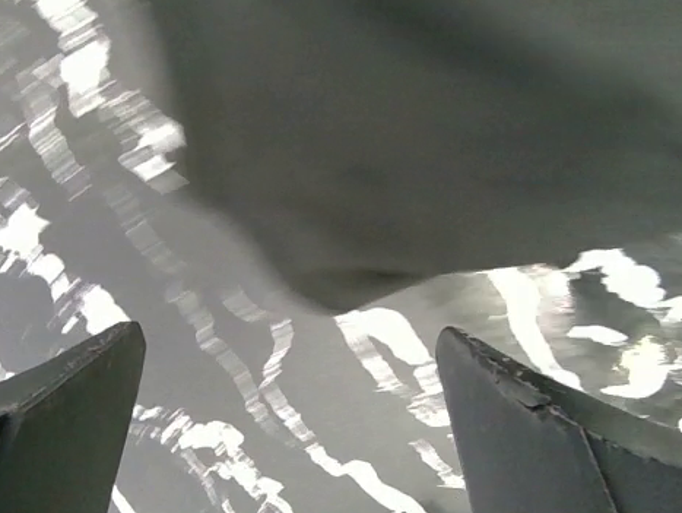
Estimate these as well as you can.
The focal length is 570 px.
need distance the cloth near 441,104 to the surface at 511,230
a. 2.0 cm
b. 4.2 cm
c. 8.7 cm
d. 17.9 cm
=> b.
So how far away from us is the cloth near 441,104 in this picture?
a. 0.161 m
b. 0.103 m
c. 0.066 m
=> a.
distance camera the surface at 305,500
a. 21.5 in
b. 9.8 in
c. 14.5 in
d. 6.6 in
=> b.
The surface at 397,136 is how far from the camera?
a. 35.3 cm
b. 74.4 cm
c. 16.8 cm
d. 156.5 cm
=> c.
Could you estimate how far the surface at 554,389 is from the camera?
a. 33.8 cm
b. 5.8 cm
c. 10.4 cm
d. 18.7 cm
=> c.
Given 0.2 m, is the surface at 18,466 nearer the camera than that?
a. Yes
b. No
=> a.
